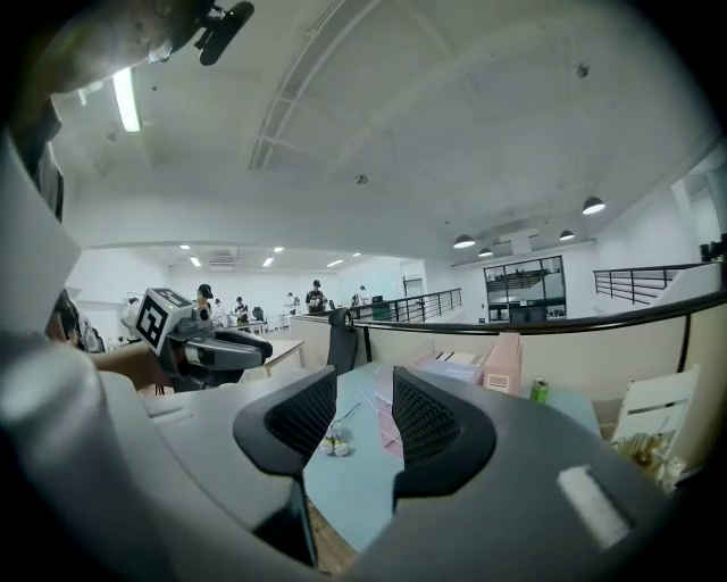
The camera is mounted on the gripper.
Operator: What is the distance between the spot at pixel 431,265 and the spot at pixel 335,143, measured point to point (cm)? Tell me briefly.
Robot: Best guess: 460 centimetres.
Operator: Need to know the nearer one: the spot at pixel 347,284 or the spot at pixel 486,384. Tell me briefly.
Robot: Looks like the spot at pixel 486,384.
Operator: Going by depth from the camera, is the spot at pixel 431,265 the nearer one relative to the spot at pixel 335,143?
Robot: No
Operator: How far is the spot at pixel 295,160 from where the picture was taken (cm)? Answer in a sentence.
Robot: It's 233 centimetres away.
Operator: So is the spot at pixel 336,143 further from the camera than 100 centimetres, would you say?
Robot: Yes
Operator: Does the gap between the lens and the spot at pixel 332,160 exceed 100 centimetres?
Robot: Yes
